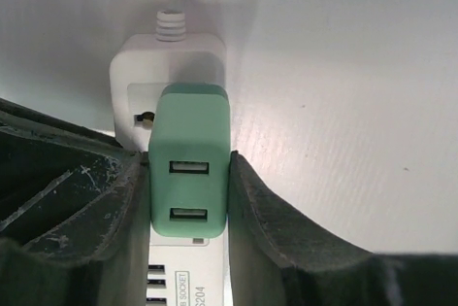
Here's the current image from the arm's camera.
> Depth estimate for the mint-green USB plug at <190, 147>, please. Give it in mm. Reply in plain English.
The camera sees the mint-green USB plug at <190, 147> at a depth of 127 mm.
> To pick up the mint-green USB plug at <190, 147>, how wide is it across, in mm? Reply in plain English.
For the mint-green USB plug at <190, 147>, the width is 24 mm.
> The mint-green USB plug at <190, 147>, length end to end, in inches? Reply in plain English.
End to end, the mint-green USB plug at <190, 147> spans about 2.1 in.
